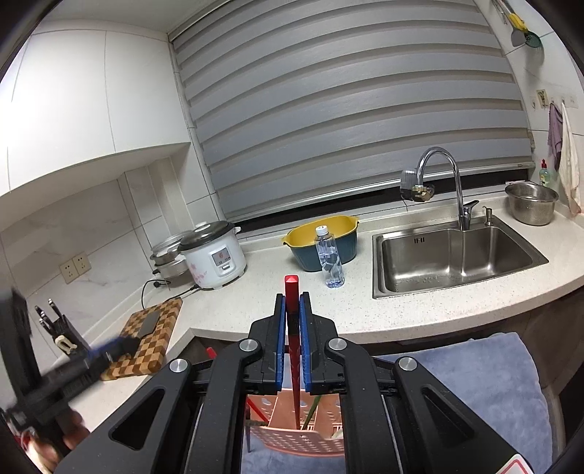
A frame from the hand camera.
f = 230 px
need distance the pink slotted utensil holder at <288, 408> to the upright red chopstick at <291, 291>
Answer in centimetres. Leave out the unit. 27.9
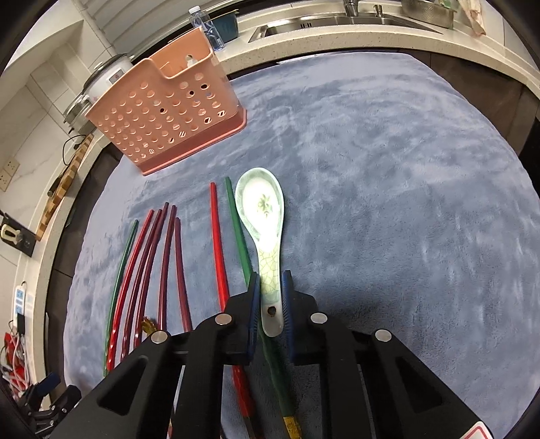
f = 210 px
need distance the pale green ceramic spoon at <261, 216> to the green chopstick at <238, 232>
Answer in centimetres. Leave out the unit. 2.4
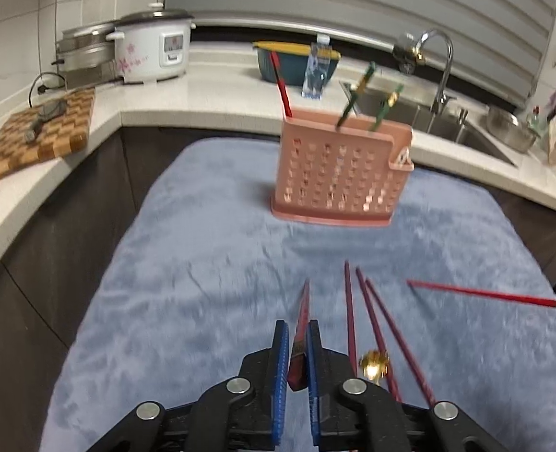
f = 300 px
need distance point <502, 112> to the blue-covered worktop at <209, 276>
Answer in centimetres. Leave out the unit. 132.5
